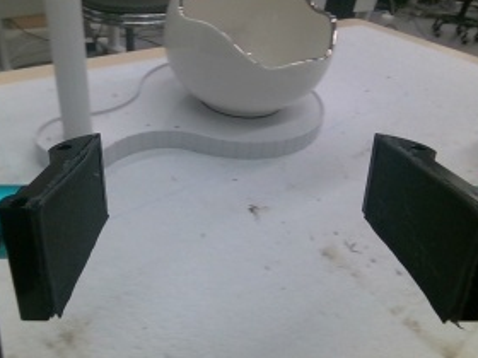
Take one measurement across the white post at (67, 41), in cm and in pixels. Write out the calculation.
Physical size ≈ 1.9 cm
Edges: (52, 44), (84, 39)
Size in the image = √((84 − 52)² + (44 − 39)²) = 32 px
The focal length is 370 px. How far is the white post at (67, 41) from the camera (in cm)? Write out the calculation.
Distance from the camera = focal length × physical size ÷ size in the image = 370 × 1.9 ÷ 32 = 22.0 cm
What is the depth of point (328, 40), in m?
0.29
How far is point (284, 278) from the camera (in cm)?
19.6
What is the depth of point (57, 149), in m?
0.09
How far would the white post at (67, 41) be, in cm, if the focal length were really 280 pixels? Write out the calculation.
Distance from the camera = focal length × physical size ÷ size in the image = 280 × 1.9 ÷ 32 = 16.6 cm
